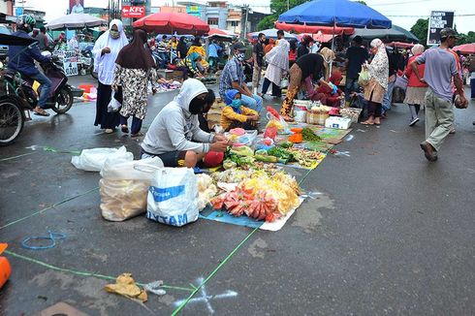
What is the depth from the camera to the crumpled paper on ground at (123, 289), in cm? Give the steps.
Opposite edges: (105, 285), (147, 299)
Physical span parallel to the image plane ≈ 28.9 cm
Span in pixels = √((147 − 105)² + (299 − 285)²) = 44 px
Focal length ≈ 430 px
Distance from the camera = focal length × physical span / span in pixels = 430 × 28.9 / 44 = 282.4 cm
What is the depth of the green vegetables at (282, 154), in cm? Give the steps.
Opposite edges: (272, 146), (291, 162)
Physical span parallel to the image plane ≈ 35.6 cm
Span in pixels = √((291 − 272)² + (162 − 146)²) = 25 px
Distance from the camera = focal length × physical span / span in pixels = 430 × 35.6 / 25 = 612.3 cm
